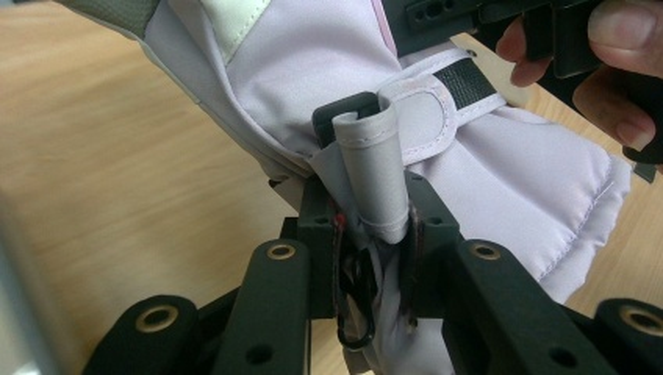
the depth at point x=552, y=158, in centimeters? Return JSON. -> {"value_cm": 12}
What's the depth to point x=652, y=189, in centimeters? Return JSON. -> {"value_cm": 36}
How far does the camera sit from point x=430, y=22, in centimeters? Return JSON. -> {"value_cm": 10}
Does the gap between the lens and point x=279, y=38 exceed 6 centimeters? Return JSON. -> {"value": true}
